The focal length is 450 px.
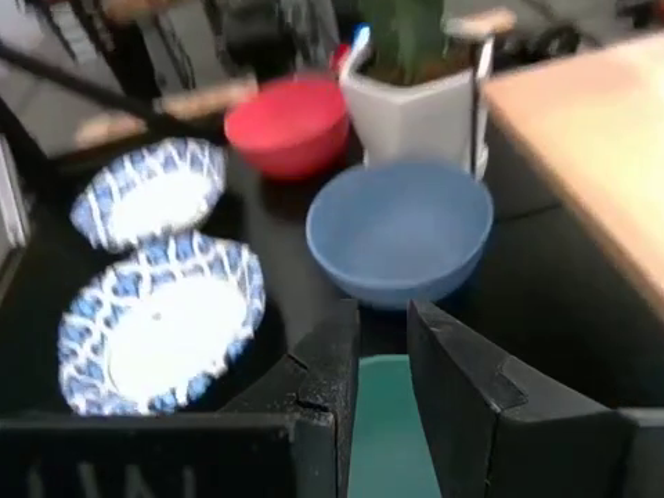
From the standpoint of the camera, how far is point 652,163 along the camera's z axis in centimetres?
23.3

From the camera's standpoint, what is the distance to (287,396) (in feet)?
0.21

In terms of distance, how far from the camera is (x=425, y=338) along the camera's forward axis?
0.09 m

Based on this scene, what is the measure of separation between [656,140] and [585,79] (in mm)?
81

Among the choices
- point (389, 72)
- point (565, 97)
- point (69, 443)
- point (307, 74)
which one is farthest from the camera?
point (307, 74)

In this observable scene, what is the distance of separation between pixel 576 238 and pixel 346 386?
39.2 cm

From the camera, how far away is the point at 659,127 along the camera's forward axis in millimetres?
252

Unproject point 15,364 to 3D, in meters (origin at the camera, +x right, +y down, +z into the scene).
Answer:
(-0.303, 0.111, 0.442)

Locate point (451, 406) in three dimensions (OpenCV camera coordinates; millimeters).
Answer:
(21, 27, 78)

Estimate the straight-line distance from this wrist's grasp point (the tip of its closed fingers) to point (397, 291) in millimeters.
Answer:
215

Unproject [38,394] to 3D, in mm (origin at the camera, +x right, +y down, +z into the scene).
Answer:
(-262, 130, 410)

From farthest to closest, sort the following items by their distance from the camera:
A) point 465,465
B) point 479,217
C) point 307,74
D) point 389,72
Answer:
point 307,74, point 389,72, point 479,217, point 465,465

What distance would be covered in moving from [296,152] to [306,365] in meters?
0.43

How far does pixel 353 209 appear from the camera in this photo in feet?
1.37

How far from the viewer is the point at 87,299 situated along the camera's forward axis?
0.42 m

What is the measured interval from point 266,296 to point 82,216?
256 mm

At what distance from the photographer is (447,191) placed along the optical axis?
395 millimetres

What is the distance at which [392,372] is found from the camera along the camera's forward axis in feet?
0.92

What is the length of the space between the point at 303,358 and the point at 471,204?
0.33m

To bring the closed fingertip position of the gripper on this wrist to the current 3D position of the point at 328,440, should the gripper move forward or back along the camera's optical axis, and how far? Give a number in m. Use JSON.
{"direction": "back", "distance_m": 0.056}

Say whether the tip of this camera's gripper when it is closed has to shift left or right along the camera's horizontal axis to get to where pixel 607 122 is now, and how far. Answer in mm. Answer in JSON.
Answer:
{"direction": "right", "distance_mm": 153}

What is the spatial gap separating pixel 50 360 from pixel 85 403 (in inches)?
4.92

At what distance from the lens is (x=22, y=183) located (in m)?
0.64

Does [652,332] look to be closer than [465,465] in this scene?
No

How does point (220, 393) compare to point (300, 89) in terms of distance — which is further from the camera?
point (300, 89)

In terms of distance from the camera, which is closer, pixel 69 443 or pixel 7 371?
pixel 69 443

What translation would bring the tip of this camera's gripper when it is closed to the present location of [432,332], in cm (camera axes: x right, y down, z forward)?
(0.4, -0.3, -2.2)
